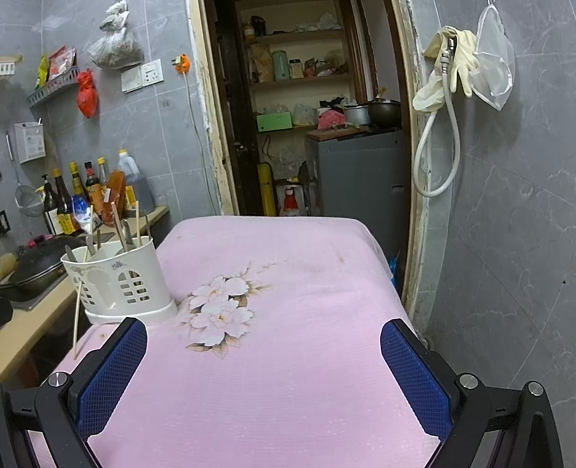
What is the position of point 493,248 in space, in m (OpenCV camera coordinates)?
(0.603, 0.039, 0.659)

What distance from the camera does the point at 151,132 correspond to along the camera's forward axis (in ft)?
2.875

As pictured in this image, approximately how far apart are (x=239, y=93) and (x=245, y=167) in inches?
19.56

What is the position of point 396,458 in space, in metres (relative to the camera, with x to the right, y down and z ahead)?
(0.105, 0.199, 0.179)

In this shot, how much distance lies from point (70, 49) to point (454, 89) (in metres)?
1.342

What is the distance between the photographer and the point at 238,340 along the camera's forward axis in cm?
35.3

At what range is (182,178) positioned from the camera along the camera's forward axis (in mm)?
952

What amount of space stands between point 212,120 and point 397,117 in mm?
884

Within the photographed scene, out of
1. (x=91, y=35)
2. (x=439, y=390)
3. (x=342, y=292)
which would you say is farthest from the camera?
(x=91, y=35)

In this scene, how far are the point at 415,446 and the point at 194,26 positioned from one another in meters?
1.138

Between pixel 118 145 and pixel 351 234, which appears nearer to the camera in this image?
pixel 351 234

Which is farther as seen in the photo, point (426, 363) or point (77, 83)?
point (77, 83)

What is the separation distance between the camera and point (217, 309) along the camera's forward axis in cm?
41.3

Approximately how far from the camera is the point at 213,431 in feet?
0.736

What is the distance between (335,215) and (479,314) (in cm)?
83.4

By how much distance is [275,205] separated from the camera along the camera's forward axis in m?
2.075

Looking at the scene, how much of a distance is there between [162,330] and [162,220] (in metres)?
0.744

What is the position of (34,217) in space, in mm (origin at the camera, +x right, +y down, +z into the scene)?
(-996, -74, 769)

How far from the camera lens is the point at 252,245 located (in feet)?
1.962

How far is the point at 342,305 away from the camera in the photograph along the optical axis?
1.283 ft

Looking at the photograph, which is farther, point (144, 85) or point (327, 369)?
point (144, 85)

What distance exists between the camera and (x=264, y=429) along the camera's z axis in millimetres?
228

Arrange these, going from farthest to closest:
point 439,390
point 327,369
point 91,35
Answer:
point 91,35
point 327,369
point 439,390
